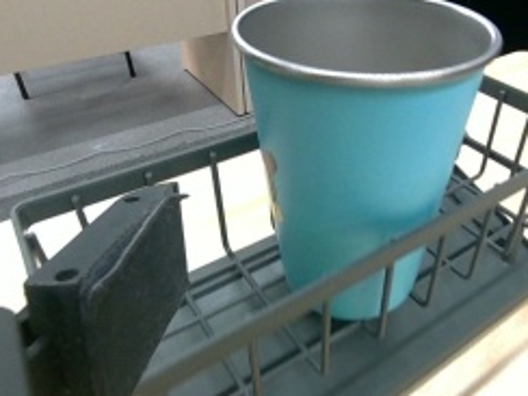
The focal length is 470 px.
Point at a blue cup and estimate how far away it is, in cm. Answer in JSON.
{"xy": [364, 61], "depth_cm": 20.5}
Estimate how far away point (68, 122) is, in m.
1.734
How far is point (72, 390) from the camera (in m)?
0.068
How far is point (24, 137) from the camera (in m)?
1.641
